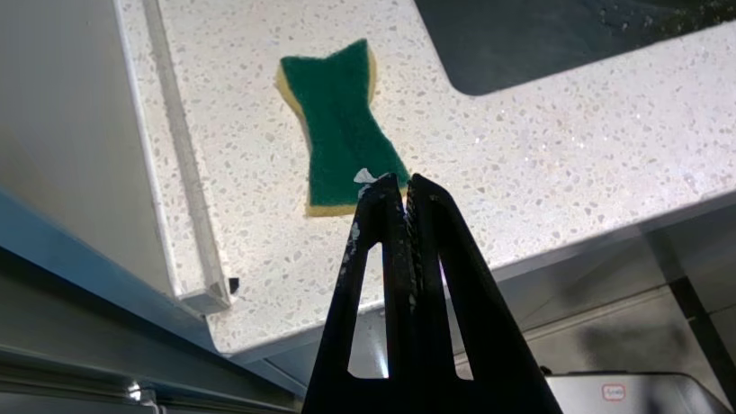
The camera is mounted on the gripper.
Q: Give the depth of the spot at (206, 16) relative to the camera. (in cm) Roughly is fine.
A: 37 centimeters
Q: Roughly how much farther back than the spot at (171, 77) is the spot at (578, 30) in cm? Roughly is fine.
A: 29 centimeters
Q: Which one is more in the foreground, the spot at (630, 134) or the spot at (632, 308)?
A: the spot at (630, 134)
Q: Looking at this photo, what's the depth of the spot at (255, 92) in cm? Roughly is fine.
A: 35 centimeters
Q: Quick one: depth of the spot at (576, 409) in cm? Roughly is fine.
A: 87 centimeters
